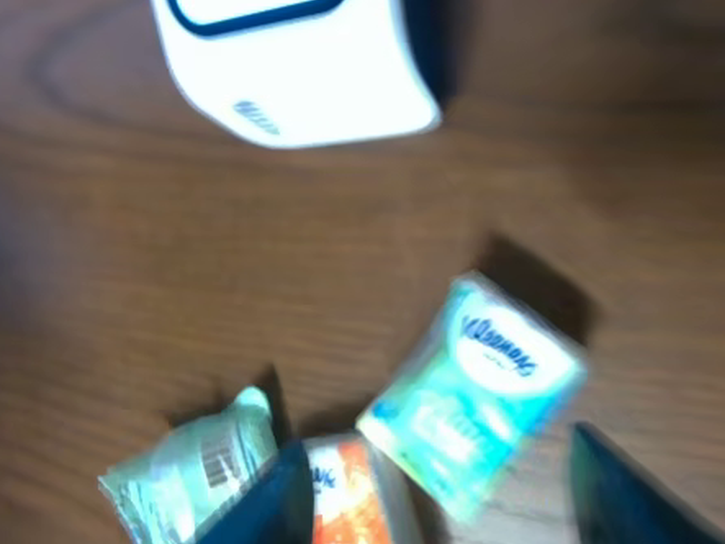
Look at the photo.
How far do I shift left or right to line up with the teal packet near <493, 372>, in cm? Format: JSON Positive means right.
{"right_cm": 2.3}
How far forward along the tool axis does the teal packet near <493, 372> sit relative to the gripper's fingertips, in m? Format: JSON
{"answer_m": 0.080}
